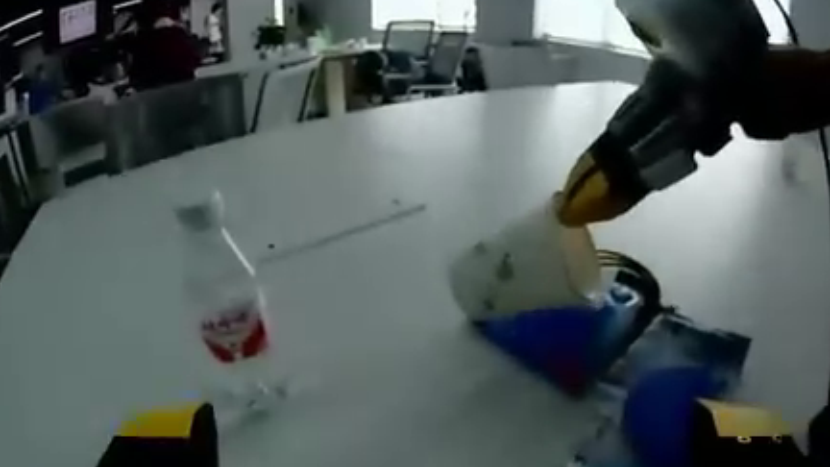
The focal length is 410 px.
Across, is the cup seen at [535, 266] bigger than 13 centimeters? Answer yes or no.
no

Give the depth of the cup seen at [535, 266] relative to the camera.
~23.6 centimeters

